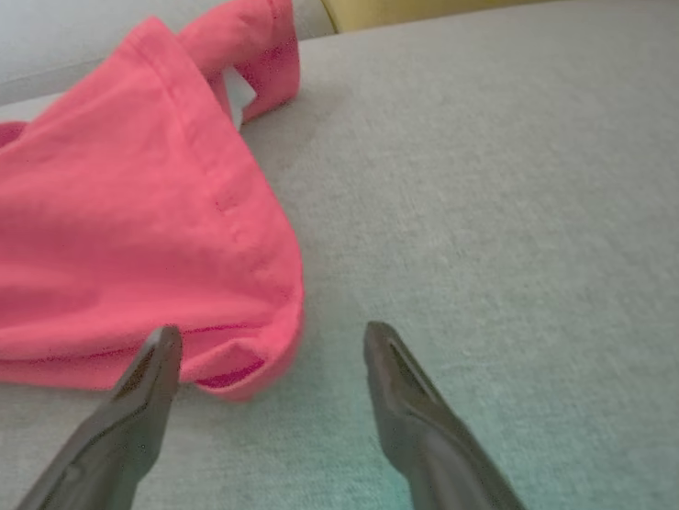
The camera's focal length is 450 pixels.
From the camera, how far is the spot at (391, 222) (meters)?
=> ~0.198 m
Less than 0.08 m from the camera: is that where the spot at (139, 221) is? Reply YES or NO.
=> NO
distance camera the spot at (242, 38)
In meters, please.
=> ~0.227 m
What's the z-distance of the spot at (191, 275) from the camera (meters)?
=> ~0.140 m
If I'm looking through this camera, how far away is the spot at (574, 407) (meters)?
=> ~0.145 m
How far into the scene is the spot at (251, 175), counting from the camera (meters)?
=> ~0.146 m
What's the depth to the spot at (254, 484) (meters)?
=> ~0.126 m
